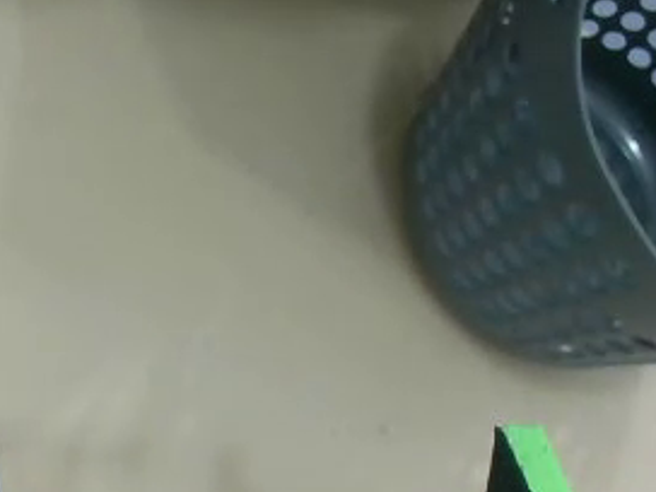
Depth reading at the surface at (565, 387)?
Answer:
Approximately 48.9 cm
I'm trying to figure out how much farther back the surface at (148, 375) is than the surface at (555, 179). Any idea?
Answer:
Approximately 10.6 cm
Does the surface at (375, 184) appear closer to the camera than the surface at (75, 485) in this picture? True or false?
Answer:
False
Tell me the distance from the camera to the surface at (430, 329).
Answer:
Approximately 47.2 cm
At what distance from the camera does the surface at (88, 244) appear?
Answer:
Approximately 42.7 cm
What's the spatial distance between the surface at (88, 244) and the surface at (430, 329)?
Answer:
Approximately 18.7 cm
